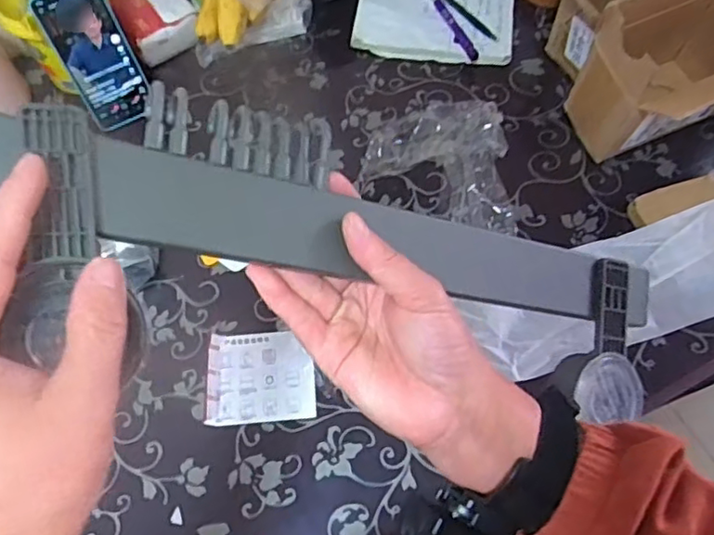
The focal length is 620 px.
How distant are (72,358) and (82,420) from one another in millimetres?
22

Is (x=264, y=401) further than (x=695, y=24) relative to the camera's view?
No

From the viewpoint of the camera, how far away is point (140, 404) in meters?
0.63

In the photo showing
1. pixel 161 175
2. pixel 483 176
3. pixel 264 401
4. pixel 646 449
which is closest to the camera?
pixel 161 175

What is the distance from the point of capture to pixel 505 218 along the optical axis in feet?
2.21

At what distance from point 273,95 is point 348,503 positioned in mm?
516

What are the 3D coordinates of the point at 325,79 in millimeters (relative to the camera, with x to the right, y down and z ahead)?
(-42, -247, 817)

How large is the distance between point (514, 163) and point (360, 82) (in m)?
0.23

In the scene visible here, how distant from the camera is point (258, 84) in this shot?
82.1 cm

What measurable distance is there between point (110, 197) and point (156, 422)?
432 millimetres

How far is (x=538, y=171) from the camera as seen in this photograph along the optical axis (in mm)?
735

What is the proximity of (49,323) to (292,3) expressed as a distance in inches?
27.61

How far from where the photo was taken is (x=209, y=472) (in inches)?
23.66

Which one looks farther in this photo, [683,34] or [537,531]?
[683,34]

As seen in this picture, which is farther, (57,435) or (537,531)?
(537,531)

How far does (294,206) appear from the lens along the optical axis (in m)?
0.29

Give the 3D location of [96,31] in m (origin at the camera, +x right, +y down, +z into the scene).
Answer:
(-0.307, -0.277, 0.728)

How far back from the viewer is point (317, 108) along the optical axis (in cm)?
79.9

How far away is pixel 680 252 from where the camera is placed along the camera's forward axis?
636 millimetres

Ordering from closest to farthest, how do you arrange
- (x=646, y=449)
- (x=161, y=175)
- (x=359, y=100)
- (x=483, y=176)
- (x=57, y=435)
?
(x=57, y=435) < (x=161, y=175) < (x=646, y=449) < (x=483, y=176) < (x=359, y=100)

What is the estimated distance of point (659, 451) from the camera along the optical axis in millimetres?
292

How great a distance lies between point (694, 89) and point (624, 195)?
0.421 feet

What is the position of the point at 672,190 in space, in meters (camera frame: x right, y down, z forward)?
(0.332, -0.081, 0.656)
